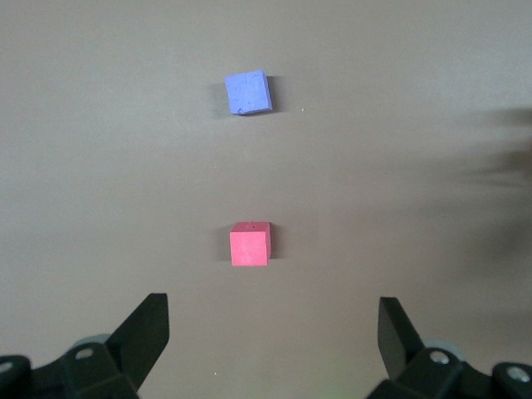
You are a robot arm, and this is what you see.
Sliding the purple block near (248, 94) over to the red block near (249, 243) would move it in the image in this vertical direction: down.
To avoid the red block near (249, 243), the gripper should sidestep right.
Direction to move the gripper sideways, toward the purple block near (248, 94): left.
